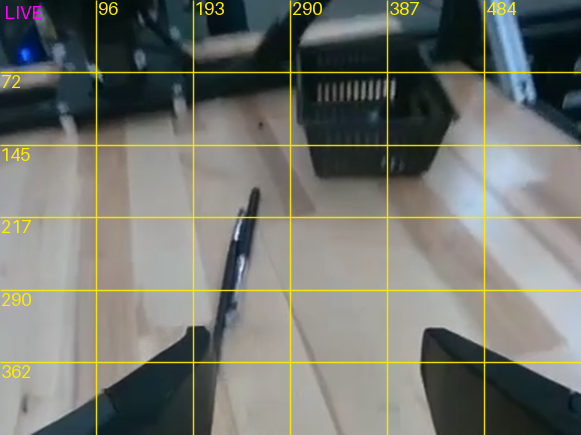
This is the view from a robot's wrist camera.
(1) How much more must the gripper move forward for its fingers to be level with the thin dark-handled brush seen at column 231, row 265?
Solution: 8 inches
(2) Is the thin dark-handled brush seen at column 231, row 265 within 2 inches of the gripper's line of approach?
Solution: No
